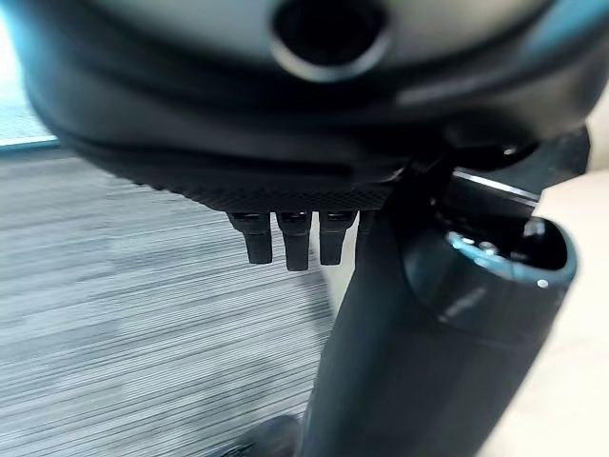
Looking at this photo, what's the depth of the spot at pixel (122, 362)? 550 millimeters
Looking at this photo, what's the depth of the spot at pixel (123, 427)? 510 millimeters
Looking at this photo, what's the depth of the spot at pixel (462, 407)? 74 millimeters
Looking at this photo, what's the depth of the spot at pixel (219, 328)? 602 millimeters
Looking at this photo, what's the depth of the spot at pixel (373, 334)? 76 millimeters
